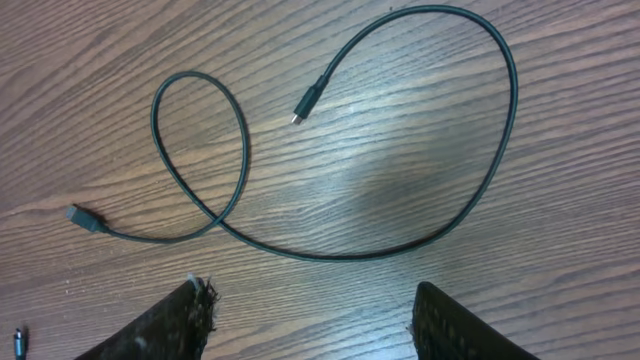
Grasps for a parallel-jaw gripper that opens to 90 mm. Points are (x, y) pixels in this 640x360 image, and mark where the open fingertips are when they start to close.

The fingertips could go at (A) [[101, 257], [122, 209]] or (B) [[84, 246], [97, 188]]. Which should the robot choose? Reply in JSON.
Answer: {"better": "B", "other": "slips"}

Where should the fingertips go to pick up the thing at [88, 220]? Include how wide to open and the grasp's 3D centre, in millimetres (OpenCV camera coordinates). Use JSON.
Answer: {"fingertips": [[86, 234], [94, 200]], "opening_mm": 35, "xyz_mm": [-212, 36, 300]}

